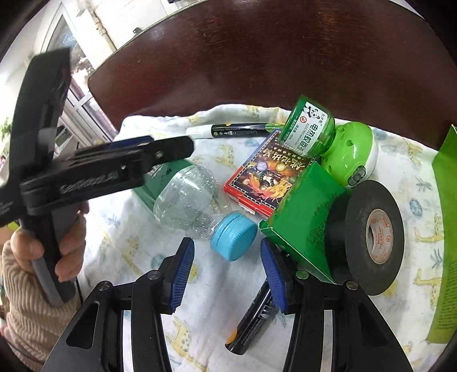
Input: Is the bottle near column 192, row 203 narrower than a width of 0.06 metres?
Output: Yes
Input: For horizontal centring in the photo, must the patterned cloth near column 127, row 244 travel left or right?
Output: Right
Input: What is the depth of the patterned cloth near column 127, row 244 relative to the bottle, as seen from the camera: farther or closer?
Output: Farther
